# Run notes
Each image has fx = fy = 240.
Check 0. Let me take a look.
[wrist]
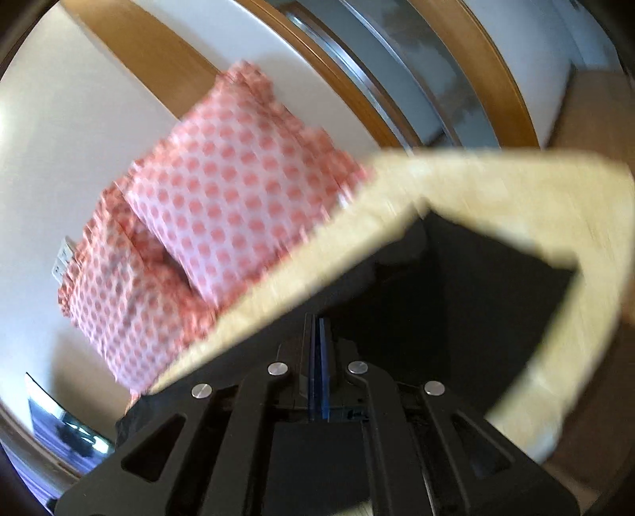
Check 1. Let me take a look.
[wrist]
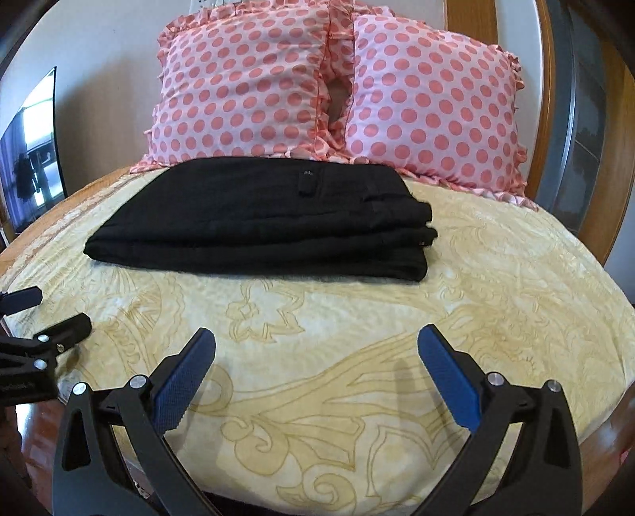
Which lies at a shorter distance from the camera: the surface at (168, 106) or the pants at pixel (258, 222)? The nearer to the camera, of the surface at (168, 106) and the pants at pixel (258, 222), is the pants at pixel (258, 222).
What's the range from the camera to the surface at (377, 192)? The scene depth at the surface at (377, 192) is 8.9 inches.
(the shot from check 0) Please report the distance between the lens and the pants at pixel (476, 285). The pants at pixel (476, 285) lie at roughly 5.9 inches from the camera.
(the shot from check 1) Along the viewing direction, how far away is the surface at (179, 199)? The distance from the camera to the surface at (179, 199) is 9.1 inches.
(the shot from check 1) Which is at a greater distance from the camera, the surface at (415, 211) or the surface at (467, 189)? Of the surface at (415, 211) and the surface at (467, 189), the one with the larger depth is the surface at (467, 189).
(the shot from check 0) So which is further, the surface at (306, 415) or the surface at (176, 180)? In terms of distance to the camera, between the surface at (306, 415) and the surface at (176, 180) the larger belongs to the surface at (176, 180).
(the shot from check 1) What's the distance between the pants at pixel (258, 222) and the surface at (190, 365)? The 3D distance between the pants at pixel (258, 222) and the surface at (190, 365) comes to 4.4 inches.
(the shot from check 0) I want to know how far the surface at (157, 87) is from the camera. From where the picture was taken, the surface at (157, 87) is about 16.3 inches away.
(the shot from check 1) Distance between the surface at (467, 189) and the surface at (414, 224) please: Measured point to point, the surface at (467, 189) and the surface at (414, 224) are 12.5 inches apart.
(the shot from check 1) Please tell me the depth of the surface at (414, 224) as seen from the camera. The camera is separated from the surface at (414, 224) by 7.0 inches.
